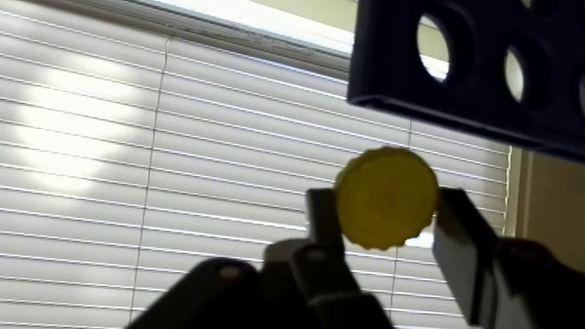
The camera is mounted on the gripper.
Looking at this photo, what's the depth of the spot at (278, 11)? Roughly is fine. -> roughly 0.72 meters
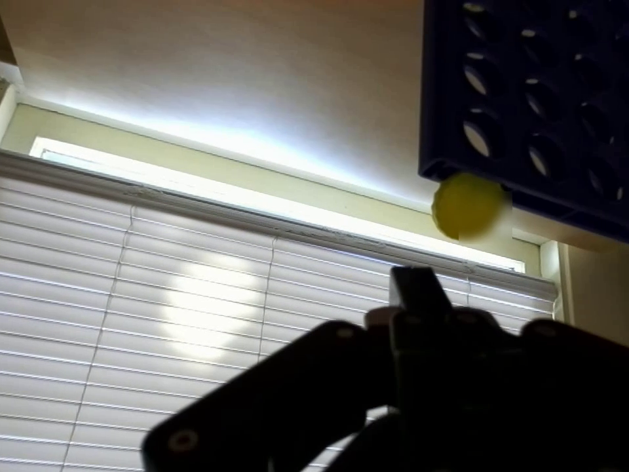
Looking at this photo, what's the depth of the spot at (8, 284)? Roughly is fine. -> roughly 0.56 meters
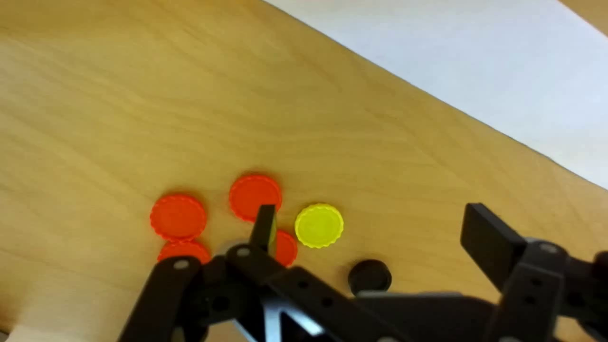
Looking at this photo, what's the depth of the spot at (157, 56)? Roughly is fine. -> roughly 0.17 meters
